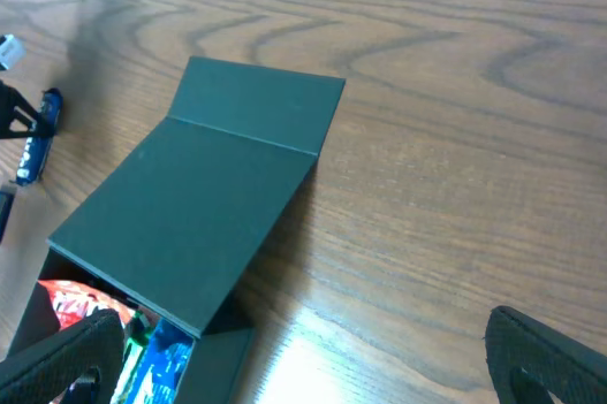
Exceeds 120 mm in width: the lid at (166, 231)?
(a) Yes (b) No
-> a
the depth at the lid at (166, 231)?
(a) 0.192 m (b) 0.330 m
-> b
